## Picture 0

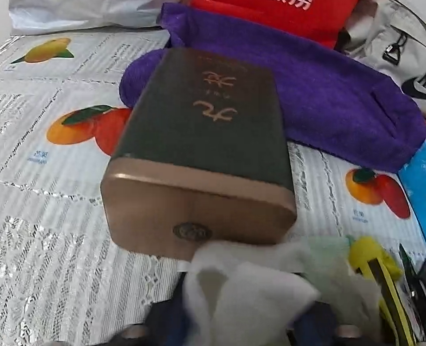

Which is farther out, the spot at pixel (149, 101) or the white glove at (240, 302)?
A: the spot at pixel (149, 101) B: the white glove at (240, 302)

A

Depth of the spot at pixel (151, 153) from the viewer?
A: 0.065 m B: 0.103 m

B

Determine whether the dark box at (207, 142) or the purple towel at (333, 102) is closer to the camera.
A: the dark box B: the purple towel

A

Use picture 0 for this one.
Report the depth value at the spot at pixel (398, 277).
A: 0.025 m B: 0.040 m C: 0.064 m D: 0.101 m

D

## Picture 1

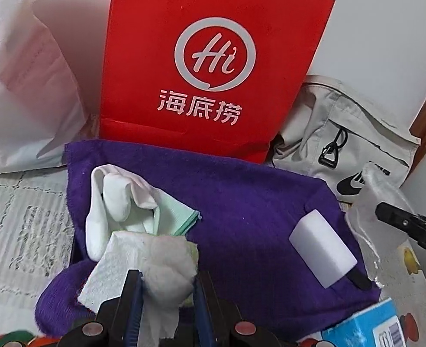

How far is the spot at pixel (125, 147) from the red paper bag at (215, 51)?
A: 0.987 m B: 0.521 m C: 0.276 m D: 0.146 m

D

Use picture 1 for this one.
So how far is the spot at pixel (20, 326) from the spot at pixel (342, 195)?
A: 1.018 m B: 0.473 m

B

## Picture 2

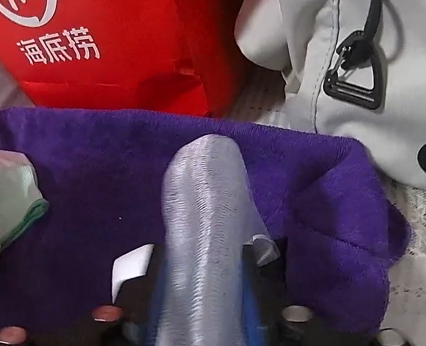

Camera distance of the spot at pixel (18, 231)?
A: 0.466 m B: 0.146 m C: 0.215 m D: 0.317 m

C

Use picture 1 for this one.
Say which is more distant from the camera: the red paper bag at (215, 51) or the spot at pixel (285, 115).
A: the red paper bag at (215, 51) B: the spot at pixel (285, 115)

B

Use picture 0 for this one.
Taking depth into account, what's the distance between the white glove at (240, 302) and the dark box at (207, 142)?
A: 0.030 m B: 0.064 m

B

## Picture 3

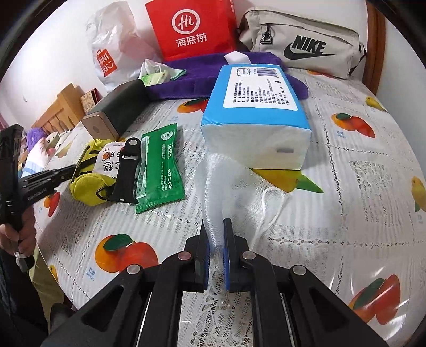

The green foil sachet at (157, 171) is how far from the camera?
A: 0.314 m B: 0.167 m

B

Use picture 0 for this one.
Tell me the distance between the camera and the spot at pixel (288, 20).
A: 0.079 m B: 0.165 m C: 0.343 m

C

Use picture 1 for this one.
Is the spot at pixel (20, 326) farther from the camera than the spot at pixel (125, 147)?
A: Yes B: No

B

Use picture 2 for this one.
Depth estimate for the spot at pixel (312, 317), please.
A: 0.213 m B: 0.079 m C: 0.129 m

B

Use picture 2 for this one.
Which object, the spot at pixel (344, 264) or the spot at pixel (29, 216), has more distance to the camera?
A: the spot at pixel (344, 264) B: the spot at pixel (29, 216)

B

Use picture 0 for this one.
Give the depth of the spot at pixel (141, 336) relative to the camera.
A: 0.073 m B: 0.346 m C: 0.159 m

A

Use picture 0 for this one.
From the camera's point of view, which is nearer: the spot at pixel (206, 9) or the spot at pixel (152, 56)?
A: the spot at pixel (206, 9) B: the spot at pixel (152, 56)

B

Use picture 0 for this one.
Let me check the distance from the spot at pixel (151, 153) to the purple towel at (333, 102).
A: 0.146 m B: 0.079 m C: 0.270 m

C

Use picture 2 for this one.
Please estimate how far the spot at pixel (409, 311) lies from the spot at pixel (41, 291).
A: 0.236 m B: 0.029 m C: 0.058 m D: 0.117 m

A

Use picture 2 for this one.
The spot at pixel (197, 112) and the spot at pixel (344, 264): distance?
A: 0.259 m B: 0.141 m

B

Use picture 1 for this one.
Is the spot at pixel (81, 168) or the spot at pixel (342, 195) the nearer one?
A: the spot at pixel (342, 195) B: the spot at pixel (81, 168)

B

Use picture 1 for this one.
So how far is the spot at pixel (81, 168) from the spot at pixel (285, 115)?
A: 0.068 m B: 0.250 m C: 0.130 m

B

